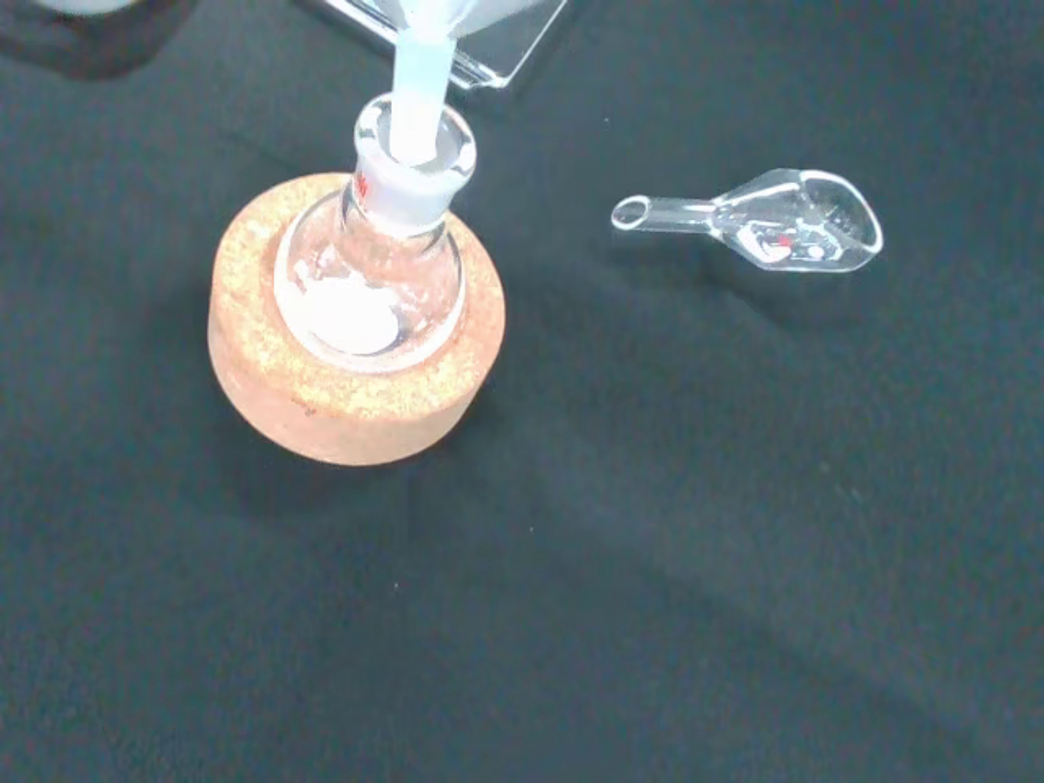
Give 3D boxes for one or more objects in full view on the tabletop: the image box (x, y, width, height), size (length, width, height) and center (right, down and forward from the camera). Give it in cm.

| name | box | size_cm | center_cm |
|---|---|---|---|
| glass weighing funnel | [612, 168, 271, 104] | [10.4, 3.2, 2.8] | [8.2, -6.4, 35.2] |

